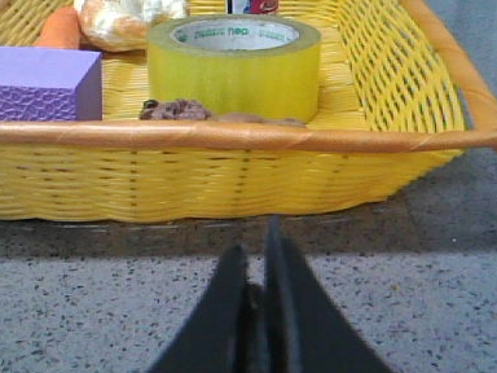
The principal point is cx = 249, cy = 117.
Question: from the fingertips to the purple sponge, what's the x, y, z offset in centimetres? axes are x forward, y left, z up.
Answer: (16.4, 10.3, 4.7)

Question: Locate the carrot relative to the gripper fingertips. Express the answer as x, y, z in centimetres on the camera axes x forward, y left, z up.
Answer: (33.3, 13.5, 9.4)

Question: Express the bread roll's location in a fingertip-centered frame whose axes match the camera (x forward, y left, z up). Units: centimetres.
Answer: (37.8, 9.8, 11.5)

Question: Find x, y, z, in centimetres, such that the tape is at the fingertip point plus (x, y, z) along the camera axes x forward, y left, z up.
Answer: (24.1, 1.1, 6.2)

